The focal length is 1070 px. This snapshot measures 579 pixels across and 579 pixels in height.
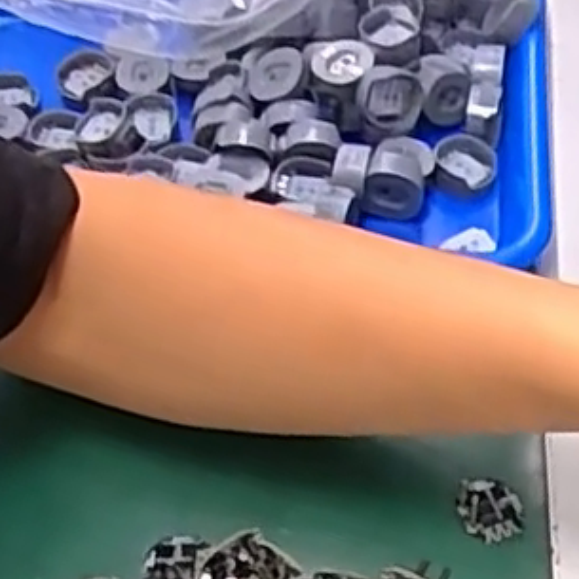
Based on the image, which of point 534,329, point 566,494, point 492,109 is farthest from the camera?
point 492,109

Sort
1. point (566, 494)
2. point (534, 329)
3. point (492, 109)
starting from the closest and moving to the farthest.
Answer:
point (534, 329)
point (566, 494)
point (492, 109)

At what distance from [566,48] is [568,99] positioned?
3.8 cm

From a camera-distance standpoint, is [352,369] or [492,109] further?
[492,109]

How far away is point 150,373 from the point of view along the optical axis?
14.33 inches

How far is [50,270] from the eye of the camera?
35.6 cm

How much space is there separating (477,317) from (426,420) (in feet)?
0.132

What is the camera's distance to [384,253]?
340 mm

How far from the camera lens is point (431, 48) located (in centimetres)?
53.0

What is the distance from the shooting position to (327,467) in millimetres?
396

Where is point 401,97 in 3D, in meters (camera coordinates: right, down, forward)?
(0.050, -0.085, 0.484)

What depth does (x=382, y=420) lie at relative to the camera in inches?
13.30

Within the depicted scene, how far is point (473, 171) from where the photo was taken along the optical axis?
476 millimetres

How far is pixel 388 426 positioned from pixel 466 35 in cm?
26.6

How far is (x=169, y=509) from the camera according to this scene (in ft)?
1.242

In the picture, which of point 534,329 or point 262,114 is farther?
point 262,114

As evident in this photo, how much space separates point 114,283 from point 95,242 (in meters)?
0.015

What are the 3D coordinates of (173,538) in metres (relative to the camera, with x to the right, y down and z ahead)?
(-0.040, 0.086, 0.368)

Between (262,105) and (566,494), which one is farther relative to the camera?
(262,105)

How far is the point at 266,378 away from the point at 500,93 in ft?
0.685

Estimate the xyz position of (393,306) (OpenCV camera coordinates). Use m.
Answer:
(0.031, 0.005, 0.322)

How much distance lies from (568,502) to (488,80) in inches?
8.31

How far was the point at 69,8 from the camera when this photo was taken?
52.7cm
